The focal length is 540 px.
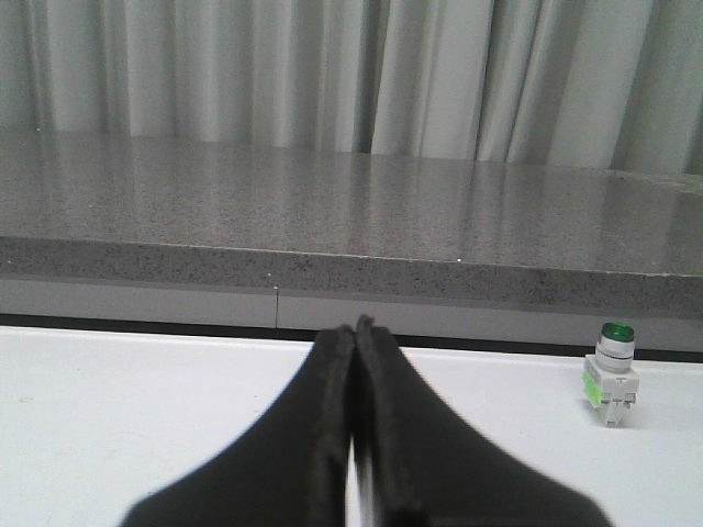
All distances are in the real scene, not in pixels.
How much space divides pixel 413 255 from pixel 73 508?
339 millimetres

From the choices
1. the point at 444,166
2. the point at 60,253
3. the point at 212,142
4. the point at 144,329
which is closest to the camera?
the point at 60,253

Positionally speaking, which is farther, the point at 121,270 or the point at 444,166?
the point at 444,166

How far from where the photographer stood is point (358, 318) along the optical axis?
1.787 feet

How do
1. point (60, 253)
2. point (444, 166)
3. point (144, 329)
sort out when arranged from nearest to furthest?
1. point (60, 253)
2. point (144, 329)
3. point (444, 166)

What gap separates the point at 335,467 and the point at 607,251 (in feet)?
1.865

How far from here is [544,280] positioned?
519 millimetres

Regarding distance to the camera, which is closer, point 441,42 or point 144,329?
point 144,329

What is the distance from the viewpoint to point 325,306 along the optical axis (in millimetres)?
541

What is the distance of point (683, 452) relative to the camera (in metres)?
0.417

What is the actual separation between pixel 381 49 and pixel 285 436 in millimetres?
1077

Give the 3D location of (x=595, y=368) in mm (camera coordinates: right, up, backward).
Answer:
(200, -106, -445)

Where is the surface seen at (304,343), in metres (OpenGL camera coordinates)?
(-0.048, -0.105, -0.544)

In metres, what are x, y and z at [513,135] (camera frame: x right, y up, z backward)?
(0.334, 0.215, -1.121)

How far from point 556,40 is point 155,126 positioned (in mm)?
827

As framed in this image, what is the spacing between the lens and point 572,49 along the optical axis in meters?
1.094

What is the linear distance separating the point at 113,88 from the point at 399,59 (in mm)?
590

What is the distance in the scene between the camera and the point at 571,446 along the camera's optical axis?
1.372ft

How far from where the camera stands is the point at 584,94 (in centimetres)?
111.3

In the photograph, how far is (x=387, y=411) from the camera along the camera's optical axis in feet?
0.271

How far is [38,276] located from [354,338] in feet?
1.645

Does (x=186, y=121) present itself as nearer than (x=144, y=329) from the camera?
No

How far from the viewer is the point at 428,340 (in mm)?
559
